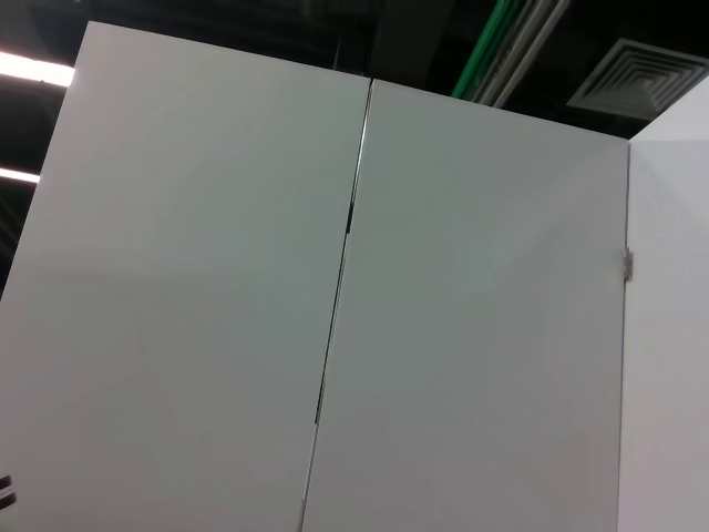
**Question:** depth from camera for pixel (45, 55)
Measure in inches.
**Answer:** 139.0 in

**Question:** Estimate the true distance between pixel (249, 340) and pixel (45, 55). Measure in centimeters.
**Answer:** 330.9 cm

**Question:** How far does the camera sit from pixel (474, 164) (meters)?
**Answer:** 0.978 m

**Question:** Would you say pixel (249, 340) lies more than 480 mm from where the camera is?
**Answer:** Yes

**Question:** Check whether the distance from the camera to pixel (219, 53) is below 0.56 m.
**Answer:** No

